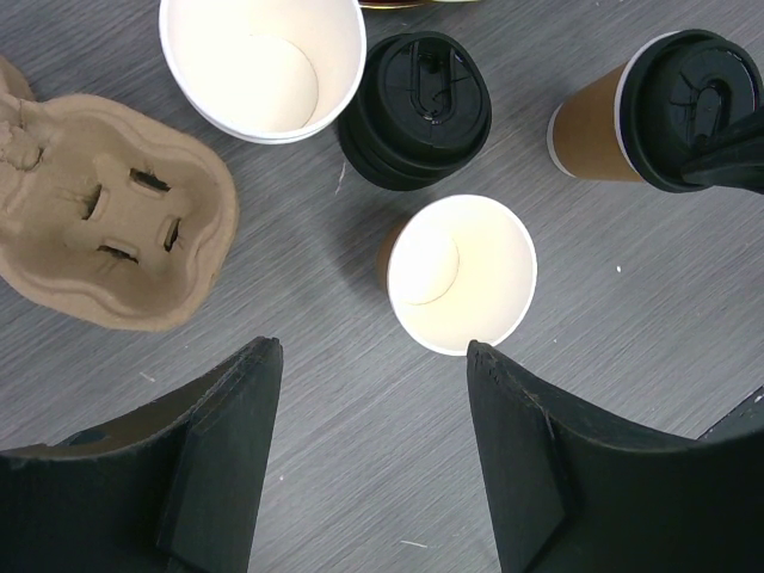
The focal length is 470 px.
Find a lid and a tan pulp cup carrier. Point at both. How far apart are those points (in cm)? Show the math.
Lid: pixel (694, 84), depth: about 24.6 cm
Tan pulp cup carrier: pixel (121, 208), depth: about 26.4 cm
Gap in the image plane: about 32.0 cm
Depth gap = 26.4 - 24.6 = 1.8 cm
Straight-line distance = sqrt(gap in the image plane^2 + depth gap^2) = sqrt(32.0^2 + 1.8^2) = 32.1 cm
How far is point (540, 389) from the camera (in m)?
0.099
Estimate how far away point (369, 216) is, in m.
0.330
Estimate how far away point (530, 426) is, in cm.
8.8
